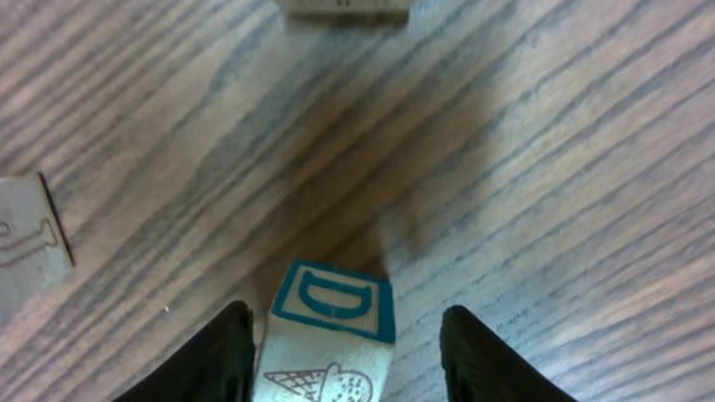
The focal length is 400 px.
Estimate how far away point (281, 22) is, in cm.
10.2
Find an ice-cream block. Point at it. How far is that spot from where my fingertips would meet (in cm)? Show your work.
Where the fingertips would meet: at (356, 325), depth ≈ 9.5 cm
Ice-cream block: at (327, 351), depth ≈ 8.7 cm
Forward = object depth − fingertip depth = 8.7 − 9.5 = -0.8 cm
Right of the fingertips ≈ -0.6 cm
Down from the fingertips ≈ 0.3 cm
Distance = √(forward² + right² + down²) = √((-0.8)² + (-0.6)² + 0.3²) = 1.0 cm
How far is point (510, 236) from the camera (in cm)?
11.3
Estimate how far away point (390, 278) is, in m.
0.12
